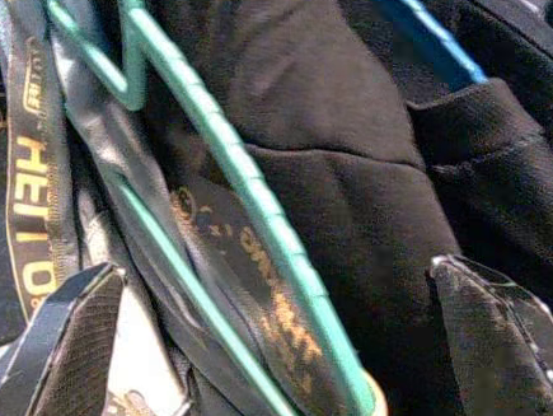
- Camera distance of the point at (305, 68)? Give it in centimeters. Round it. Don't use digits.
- twelve centimetres
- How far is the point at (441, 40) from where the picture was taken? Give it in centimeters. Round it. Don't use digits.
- fourteen centimetres
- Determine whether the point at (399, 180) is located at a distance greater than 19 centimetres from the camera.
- no
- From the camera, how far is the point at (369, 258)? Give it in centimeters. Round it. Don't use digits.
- twelve centimetres
